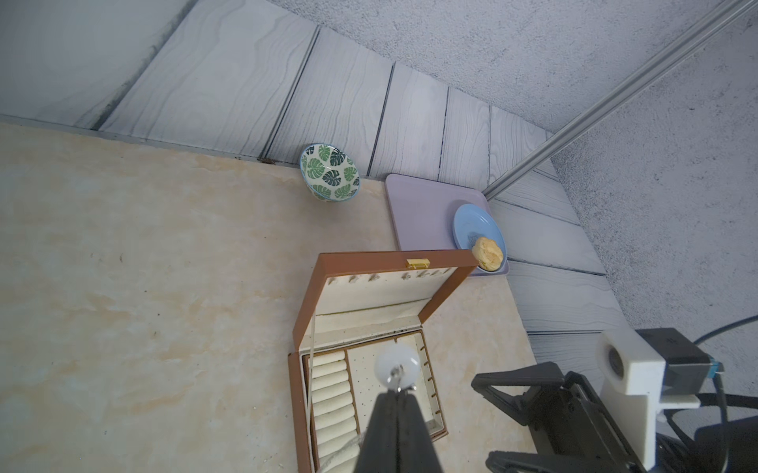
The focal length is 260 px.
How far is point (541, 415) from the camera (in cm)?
24.3
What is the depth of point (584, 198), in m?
0.68
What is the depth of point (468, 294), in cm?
67.0
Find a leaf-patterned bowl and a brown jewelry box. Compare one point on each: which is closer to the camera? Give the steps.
Leaf-patterned bowl: at (327, 168), depth ≈ 55.6 cm
Brown jewelry box: at (372, 294), depth ≈ 37.1 cm
Comparison: 37.1 < 55.6
Answer: brown jewelry box
